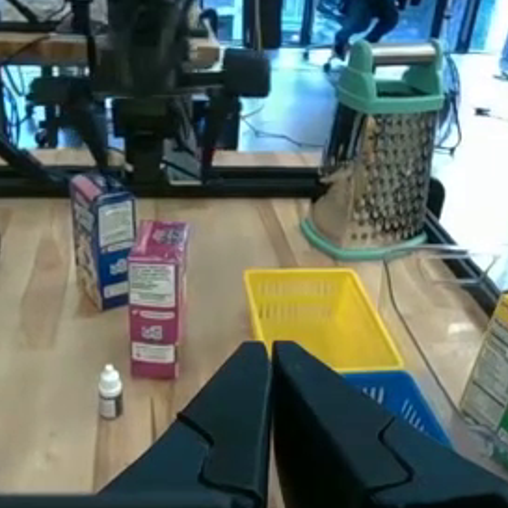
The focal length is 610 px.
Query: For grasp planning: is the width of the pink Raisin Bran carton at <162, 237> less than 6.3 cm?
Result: Yes.
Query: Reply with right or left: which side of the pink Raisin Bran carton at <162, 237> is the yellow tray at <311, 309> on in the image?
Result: Right.
